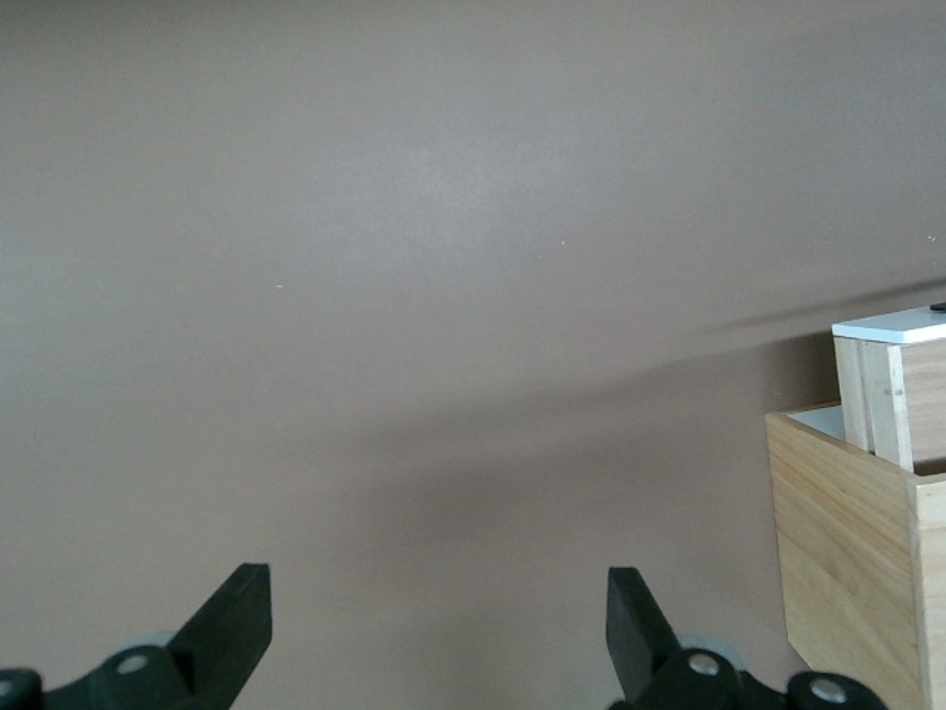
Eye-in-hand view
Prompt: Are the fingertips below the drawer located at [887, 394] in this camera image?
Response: yes

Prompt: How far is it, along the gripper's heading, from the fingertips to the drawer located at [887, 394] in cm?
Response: 27.3

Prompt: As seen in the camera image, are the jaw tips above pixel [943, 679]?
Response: yes

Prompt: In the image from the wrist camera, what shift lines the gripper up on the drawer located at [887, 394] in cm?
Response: right 32.3 / up 1.3

